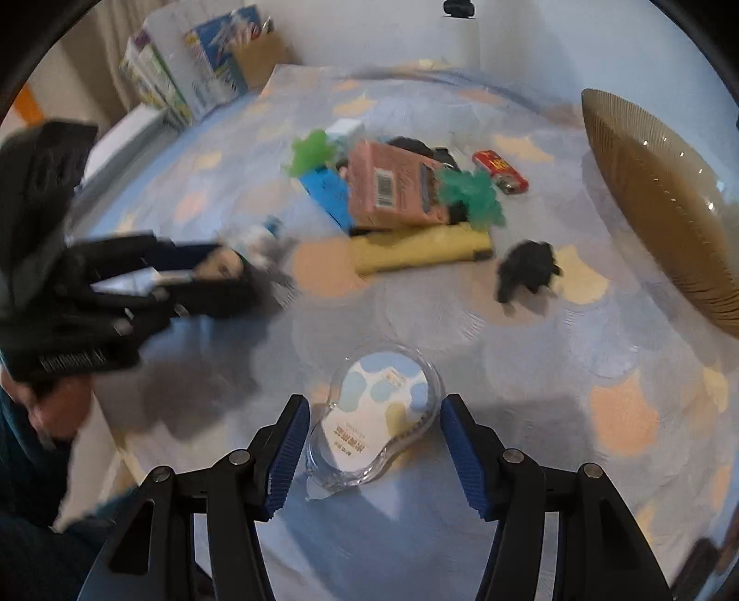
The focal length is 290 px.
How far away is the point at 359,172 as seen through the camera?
5.12 inches

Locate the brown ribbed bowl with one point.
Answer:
(656, 204)

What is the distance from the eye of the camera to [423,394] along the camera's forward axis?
110mm

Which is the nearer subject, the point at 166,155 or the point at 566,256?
the point at 566,256

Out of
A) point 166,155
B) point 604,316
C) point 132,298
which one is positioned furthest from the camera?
point 166,155

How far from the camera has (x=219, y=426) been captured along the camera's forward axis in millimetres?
133

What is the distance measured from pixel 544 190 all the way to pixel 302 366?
0.701 feet

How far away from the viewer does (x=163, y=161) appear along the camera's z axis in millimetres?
325

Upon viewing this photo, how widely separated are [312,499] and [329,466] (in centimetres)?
2.7

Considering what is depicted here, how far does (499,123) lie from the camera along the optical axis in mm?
209

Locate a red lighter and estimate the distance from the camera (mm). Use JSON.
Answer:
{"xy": [501, 172], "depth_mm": 172}

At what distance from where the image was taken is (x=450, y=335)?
139 mm

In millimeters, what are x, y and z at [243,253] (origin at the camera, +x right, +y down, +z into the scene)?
(-75, -42, 149)

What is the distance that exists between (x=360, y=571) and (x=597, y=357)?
0.534 feet

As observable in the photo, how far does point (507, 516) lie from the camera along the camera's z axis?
0.050 m

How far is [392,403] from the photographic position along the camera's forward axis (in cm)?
11.0

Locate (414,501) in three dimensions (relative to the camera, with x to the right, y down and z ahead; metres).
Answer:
(0.019, 0.078, 0.108)

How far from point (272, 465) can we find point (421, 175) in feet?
0.493

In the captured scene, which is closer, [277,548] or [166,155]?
[277,548]
